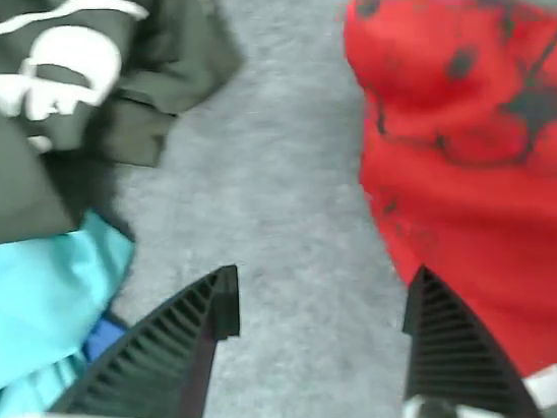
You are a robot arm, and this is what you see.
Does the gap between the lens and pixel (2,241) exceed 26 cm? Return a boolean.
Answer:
False
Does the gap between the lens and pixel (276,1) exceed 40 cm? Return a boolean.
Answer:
False
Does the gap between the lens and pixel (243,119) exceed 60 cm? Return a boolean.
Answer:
False
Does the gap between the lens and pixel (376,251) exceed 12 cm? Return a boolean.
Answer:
True
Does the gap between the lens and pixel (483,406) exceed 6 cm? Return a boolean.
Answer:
True
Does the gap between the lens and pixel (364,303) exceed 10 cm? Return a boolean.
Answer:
True
